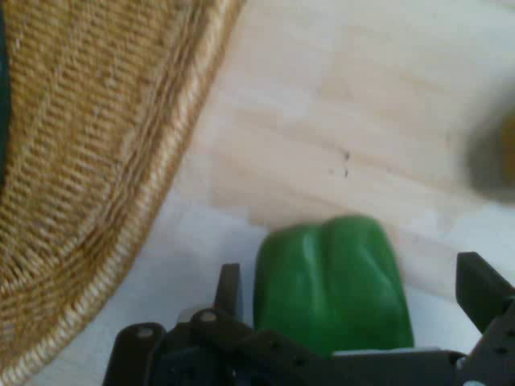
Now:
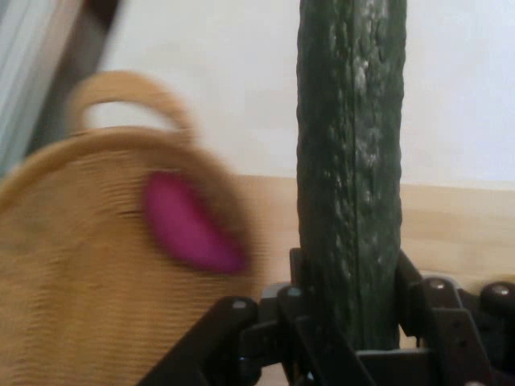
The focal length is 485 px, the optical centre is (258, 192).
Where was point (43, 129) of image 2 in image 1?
out of view
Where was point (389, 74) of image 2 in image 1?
out of view
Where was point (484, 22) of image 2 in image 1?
out of view
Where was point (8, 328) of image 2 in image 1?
out of view
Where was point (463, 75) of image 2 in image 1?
out of view
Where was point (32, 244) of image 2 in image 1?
out of view
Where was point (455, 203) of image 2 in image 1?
out of view
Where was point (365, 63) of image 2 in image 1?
out of view
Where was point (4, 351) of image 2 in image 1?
out of view
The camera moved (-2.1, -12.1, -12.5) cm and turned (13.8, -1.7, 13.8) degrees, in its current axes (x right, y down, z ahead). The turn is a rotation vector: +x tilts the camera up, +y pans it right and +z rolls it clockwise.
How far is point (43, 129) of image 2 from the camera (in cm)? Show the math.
Same point in image 1: out of view, so can't triangulate
Estimated depth ≈ 50.7 cm
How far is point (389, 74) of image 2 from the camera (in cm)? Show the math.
Same point in image 1: out of view, so can't triangulate
Estimated depth ≈ 14.1 cm
